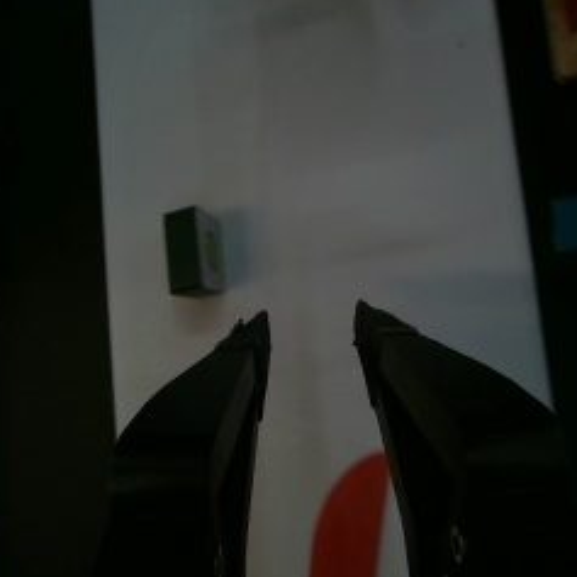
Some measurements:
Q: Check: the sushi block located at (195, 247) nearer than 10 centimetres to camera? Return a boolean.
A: false
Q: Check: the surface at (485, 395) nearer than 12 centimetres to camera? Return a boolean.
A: true
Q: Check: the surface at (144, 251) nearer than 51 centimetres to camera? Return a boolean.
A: true
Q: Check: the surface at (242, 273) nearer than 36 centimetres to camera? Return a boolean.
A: true
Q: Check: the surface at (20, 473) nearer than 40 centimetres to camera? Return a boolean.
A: true
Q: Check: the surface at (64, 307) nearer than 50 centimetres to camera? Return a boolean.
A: true
